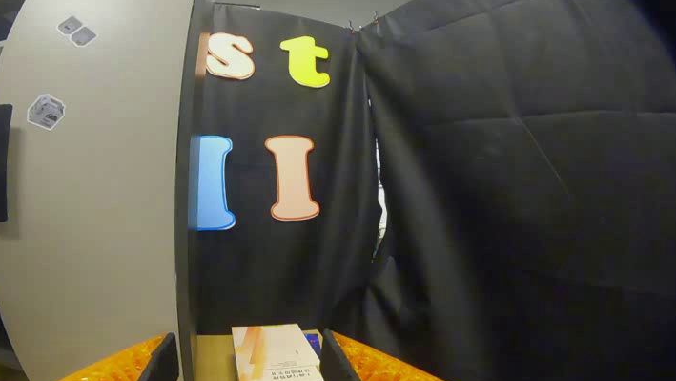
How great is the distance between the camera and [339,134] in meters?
1.095

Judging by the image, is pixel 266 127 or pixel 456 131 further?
pixel 266 127

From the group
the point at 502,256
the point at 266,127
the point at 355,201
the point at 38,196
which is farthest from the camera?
the point at 355,201

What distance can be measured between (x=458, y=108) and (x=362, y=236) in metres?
0.581

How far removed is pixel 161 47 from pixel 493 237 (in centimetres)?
80.9

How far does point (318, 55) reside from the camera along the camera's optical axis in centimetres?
110.3

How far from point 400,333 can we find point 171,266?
2.805 feet

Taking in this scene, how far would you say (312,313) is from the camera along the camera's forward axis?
0.966 m

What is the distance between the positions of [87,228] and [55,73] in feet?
0.719

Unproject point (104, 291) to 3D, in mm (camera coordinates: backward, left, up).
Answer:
(-264, 272, -139)

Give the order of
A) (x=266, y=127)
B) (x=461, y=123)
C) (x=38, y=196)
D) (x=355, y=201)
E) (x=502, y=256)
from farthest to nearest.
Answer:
(x=355, y=201) → (x=266, y=127) → (x=461, y=123) → (x=502, y=256) → (x=38, y=196)

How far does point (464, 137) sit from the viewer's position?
0.774 meters

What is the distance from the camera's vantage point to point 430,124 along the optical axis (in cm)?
87.8

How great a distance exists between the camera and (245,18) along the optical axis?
965 millimetres

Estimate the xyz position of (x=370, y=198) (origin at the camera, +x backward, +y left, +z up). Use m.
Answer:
(-1.092, -0.118, -0.030)

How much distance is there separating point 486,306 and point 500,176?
372 mm

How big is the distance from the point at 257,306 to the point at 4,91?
90.1cm

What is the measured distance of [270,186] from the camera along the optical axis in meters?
0.911

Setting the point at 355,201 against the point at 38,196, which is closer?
the point at 38,196

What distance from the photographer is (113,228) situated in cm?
26.9

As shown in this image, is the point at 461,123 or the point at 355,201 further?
the point at 355,201

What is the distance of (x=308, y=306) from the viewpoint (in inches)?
37.76

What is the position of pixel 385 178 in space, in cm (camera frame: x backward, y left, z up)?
(-108.4, -17.3, 5.1)
